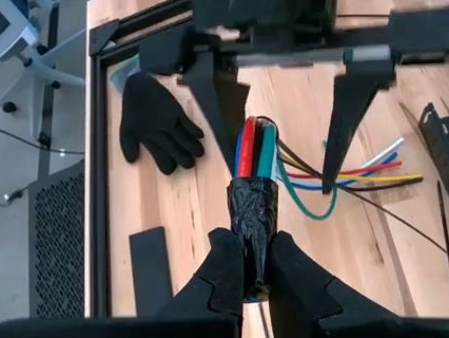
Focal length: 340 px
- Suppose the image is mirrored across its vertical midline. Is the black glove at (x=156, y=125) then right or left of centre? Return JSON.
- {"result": "right"}
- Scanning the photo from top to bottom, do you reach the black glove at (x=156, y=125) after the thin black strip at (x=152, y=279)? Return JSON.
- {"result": "no"}
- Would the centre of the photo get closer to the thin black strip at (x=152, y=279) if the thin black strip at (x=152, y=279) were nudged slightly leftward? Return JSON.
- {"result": "no"}
